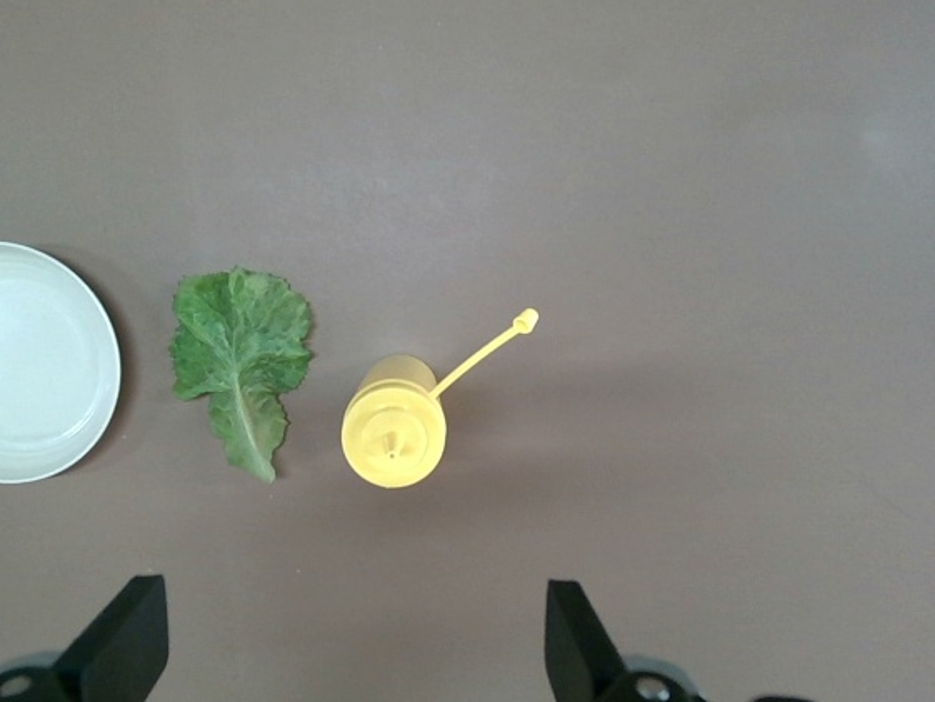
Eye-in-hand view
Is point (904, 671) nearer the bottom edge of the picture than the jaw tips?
Yes.
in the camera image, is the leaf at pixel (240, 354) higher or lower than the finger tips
The leaf at pixel (240, 354) is higher in the camera image.
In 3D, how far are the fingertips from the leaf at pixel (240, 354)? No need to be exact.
39 cm away.
